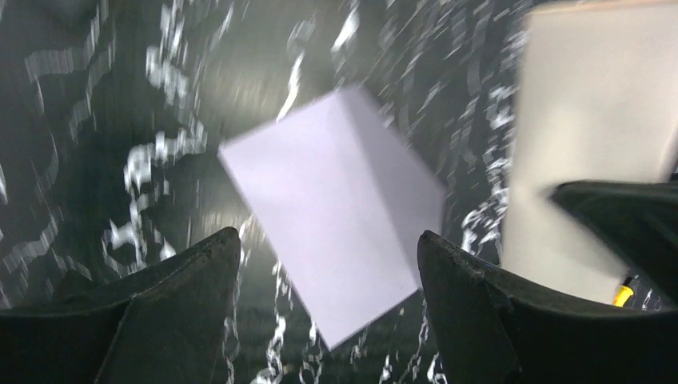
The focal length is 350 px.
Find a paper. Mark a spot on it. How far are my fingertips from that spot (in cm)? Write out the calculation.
Where the fingertips would meet: pixel (327, 236), depth ~ 14.9 cm
Paper: pixel (342, 194), depth ~ 31.3 cm
Ahead = object depth - fingertip depth = 31.3 - 14.9 = 16.4 cm
Right of the fingertips ~ 1.1 cm
Down from the fingertips ~ -1.9 cm
Total distance = sqrt(ahead**2 + right**2 + down**2) = sqrt(16.4**2 + 1.1**2 + (-1.9)**2) = 16.5 cm
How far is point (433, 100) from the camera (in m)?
0.331
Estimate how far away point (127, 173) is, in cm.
24.7
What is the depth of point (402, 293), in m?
0.361
